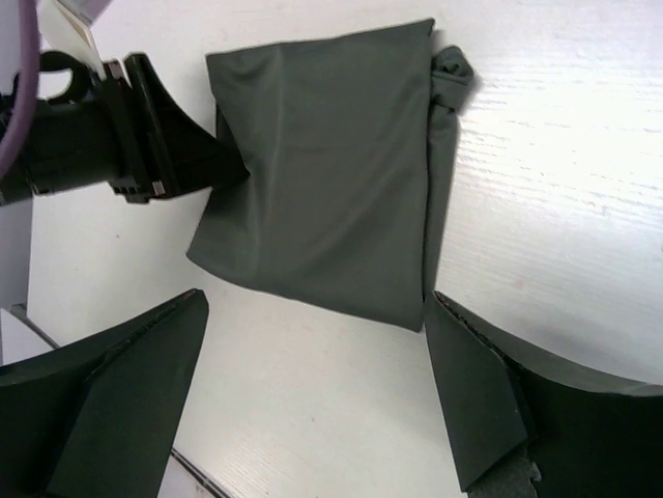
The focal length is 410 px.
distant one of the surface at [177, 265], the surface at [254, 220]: The surface at [177, 265]
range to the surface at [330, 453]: 33.7 centimetres
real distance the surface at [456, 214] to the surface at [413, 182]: 3.7 centimetres
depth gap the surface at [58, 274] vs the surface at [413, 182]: 32.2 centimetres
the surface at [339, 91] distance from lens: 30.9 centimetres
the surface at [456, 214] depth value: 26.7 centimetres
